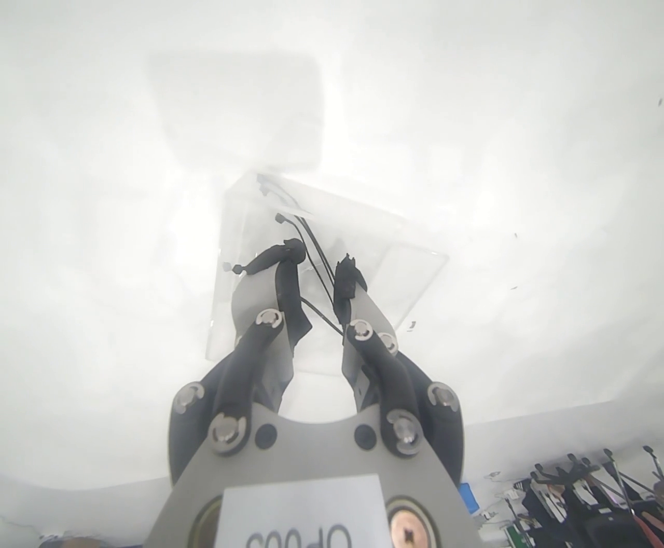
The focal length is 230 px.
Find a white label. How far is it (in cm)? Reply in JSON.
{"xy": [337, 512], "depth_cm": 4.8}
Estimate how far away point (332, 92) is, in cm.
10.2
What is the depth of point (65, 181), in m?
0.113
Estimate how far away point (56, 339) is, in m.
0.165
